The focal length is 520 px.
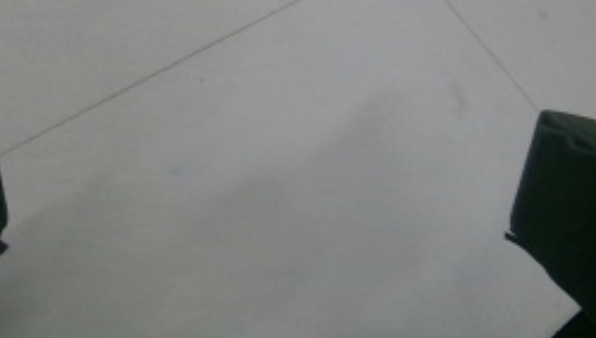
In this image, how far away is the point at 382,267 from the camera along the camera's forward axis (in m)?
0.13

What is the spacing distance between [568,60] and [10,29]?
6.24 inches

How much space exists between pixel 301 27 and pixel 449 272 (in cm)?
7.5

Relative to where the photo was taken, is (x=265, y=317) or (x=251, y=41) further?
(x=251, y=41)

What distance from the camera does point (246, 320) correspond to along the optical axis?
117 millimetres

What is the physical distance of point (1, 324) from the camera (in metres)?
0.10

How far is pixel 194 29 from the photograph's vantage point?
13.7 cm

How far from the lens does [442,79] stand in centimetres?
15.1

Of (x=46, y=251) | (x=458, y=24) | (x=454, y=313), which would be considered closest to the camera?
(x=46, y=251)

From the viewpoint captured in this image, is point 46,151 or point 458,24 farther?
point 458,24

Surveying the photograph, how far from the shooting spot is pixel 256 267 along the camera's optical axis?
12.1cm

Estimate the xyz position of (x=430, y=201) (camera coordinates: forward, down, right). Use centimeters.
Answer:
(13.8, 0.8, 3.3)

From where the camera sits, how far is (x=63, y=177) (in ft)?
0.38

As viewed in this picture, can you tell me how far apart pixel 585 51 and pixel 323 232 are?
0.339 feet

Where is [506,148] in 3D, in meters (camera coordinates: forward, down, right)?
(0.149, -0.005, 0.056)

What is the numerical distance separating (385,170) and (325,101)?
2.4cm

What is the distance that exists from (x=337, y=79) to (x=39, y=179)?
8.1cm

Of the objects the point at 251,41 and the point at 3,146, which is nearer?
the point at 3,146

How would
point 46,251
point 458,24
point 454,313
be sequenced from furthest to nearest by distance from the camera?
point 458,24 → point 454,313 → point 46,251

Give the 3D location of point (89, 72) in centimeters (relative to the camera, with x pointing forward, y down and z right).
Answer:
(12.6, -2.5, -5.3)

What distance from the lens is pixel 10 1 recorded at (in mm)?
126

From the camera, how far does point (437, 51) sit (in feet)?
0.51

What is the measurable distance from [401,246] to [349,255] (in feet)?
0.04
